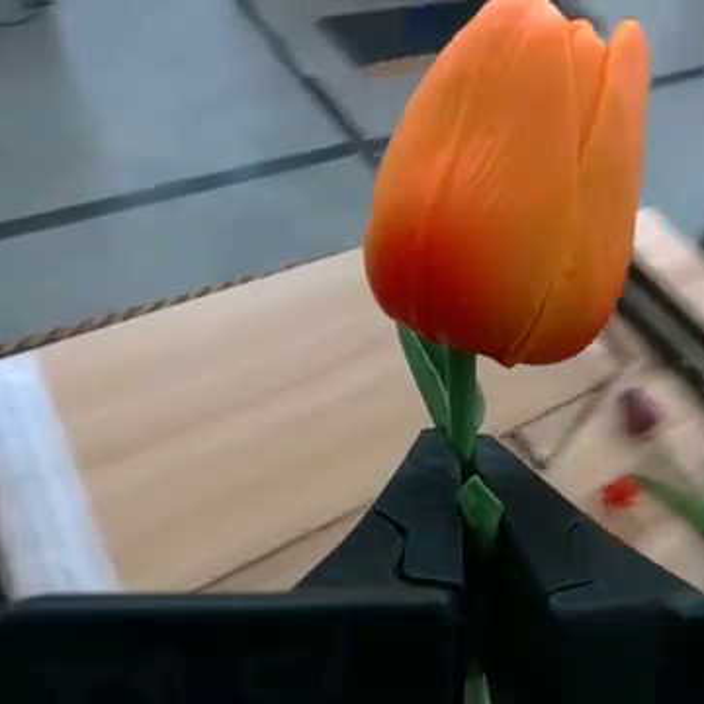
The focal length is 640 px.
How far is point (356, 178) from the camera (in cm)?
211.8
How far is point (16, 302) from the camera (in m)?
1.576
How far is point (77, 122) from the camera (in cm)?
206.3
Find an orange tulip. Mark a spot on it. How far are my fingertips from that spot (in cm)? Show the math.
Where the fingertips would meet: pixel (467, 468), depth ~ 11.0 cm
Orange tulip: pixel (507, 186), depth ~ 8.1 cm
Forward = object depth - fingertip depth = 8.1 - 11.0 = -2.9 cm
Right of the fingertips ~ 0.3 cm
Down from the fingertips ~ -4.1 cm
Straight-line distance = sqrt(forward**2 + right**2 + down**2) = sqrt((-2.9)**2 + 0.3**2 + (-4.1)**2) = 5.0 cm
